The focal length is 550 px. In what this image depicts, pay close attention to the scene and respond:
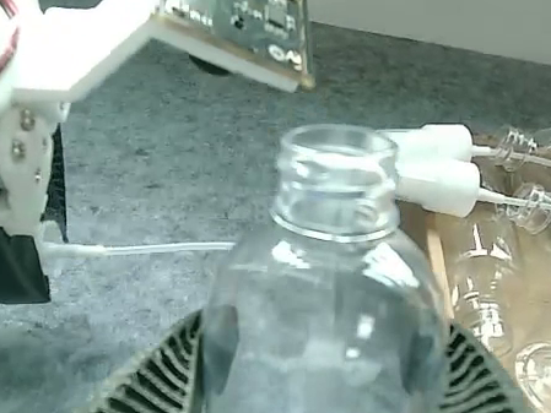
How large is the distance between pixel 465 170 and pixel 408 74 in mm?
198

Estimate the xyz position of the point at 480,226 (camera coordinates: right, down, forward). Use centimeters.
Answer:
(8.9, 0.8, 23.6)

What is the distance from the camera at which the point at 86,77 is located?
113mm

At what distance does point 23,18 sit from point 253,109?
0.228 meters

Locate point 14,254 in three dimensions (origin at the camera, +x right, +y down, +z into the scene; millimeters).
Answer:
(-69, 13, 151)

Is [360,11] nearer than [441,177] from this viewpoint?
No

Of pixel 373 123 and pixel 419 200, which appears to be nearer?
pixel 419 200

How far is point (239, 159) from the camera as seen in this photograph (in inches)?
12.29

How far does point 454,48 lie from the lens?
1.444 feet

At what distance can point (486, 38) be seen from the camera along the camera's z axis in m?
0.434

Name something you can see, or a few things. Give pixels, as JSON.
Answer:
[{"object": "clear plastic bottle", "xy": [335, 199]}]

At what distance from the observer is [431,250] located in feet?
0.721

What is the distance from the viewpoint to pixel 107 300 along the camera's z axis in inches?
9.27

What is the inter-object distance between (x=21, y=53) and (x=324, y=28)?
13.63 inches

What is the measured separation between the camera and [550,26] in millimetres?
421

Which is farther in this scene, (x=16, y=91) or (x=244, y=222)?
(x=244, y=222)

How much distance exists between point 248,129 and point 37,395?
18.6 centimetres

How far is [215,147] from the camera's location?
31.8cm
